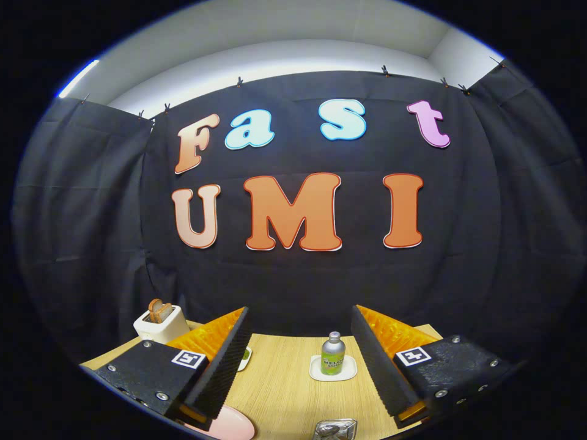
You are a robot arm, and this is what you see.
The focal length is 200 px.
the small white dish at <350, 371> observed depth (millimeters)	366
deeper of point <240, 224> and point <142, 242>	point <142, 242>
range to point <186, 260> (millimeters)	842
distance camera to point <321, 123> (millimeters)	696
